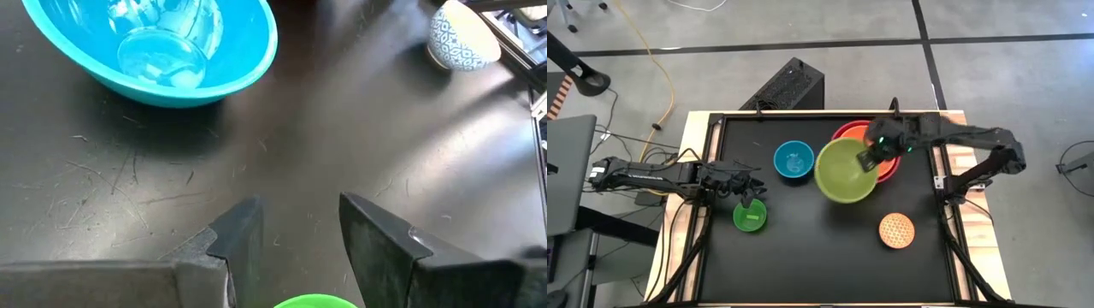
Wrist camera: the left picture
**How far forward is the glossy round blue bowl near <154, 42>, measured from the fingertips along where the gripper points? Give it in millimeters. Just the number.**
158

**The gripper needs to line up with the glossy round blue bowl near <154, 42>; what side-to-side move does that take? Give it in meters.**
0.115 left

